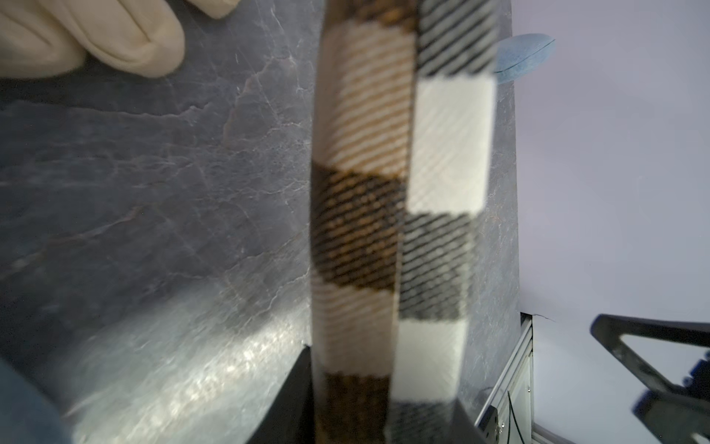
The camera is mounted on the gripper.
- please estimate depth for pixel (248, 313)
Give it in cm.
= 13.3
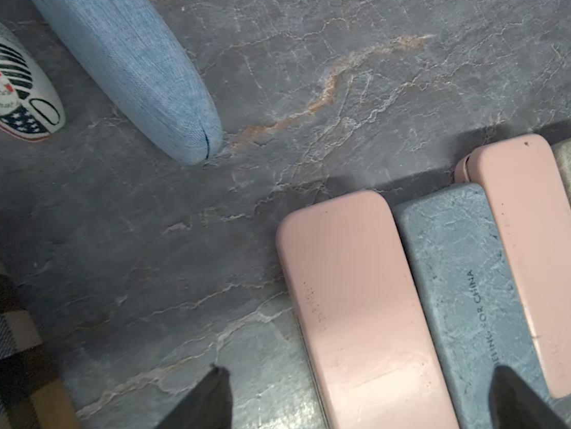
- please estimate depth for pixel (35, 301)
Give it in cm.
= 20.1
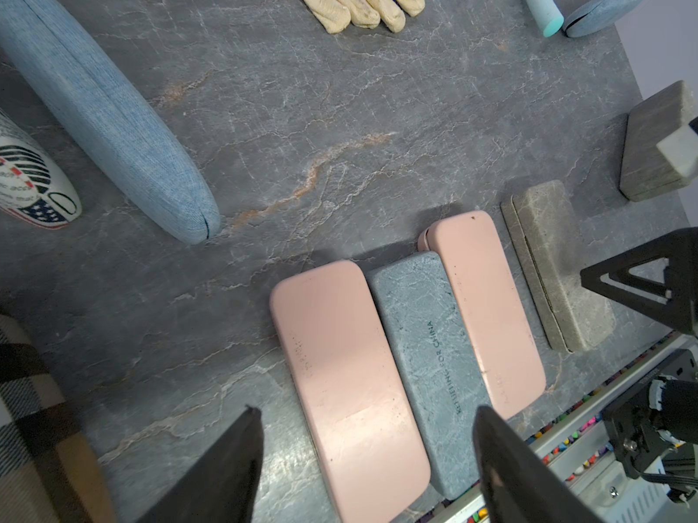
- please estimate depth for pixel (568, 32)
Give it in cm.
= 40.6
